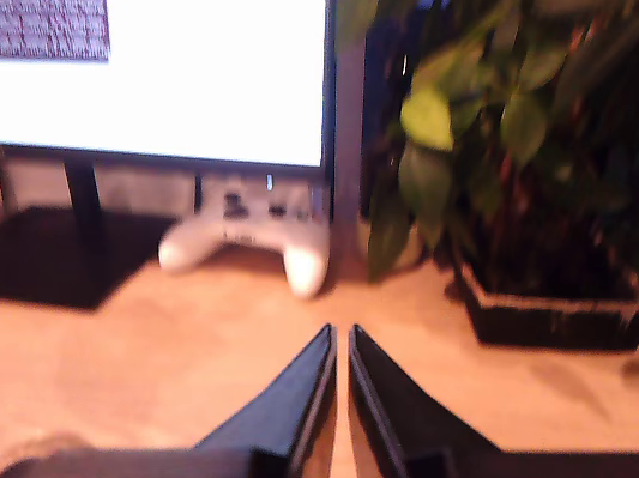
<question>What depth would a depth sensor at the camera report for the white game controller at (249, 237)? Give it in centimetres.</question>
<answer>48.4</answer>
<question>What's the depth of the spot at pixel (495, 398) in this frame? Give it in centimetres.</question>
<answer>35.2</answer>
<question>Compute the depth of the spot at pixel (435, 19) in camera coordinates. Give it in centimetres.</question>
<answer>38.9</answer>
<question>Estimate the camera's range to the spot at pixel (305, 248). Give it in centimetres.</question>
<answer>46.0</answer>
